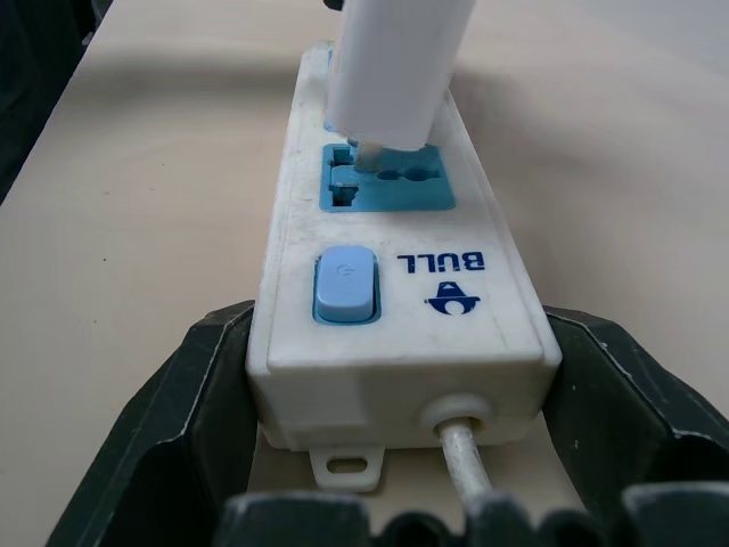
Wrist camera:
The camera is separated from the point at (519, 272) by 87 millimetres.
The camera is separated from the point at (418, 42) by 75 millimetres.
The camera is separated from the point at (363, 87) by 87 millimetres.
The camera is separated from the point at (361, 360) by 74 millimetres.
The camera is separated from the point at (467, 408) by 80 millimetres.
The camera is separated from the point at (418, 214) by 100 millimetres.
